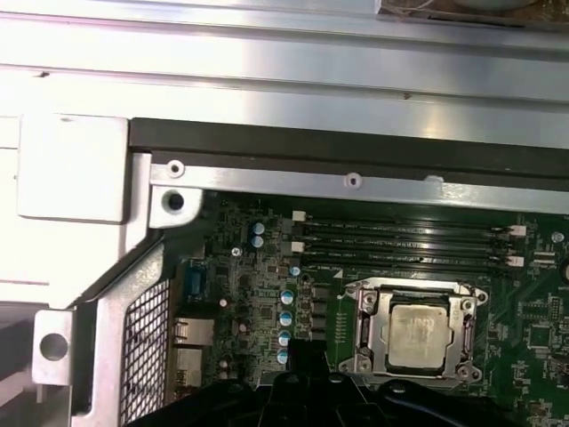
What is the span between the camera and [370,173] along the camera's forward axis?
3.89 inches

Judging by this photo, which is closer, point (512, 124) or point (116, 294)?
point (116, 294)

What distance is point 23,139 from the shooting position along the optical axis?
9.7 cm

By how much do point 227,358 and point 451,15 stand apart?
303mm

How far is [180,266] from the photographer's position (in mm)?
223

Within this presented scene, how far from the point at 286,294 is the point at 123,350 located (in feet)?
0.45

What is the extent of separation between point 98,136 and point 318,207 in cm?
16.7

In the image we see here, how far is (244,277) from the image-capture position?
0.25 meters

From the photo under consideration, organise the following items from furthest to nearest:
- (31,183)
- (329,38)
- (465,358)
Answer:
(329,38), (465,358), (31,183)

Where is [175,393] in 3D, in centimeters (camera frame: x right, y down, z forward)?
(-6.7, 11.1, 22.0)

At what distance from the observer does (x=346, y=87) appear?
27.1cm

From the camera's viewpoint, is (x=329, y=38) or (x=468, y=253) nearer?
(x=468, y=253)

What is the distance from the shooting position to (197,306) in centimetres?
23.6

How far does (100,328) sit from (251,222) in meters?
0.14

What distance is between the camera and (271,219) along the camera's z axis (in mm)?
247

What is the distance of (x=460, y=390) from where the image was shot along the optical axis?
25.0 cm

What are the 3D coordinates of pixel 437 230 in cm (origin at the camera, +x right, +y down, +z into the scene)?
(10.9, 0.9, 24.7)
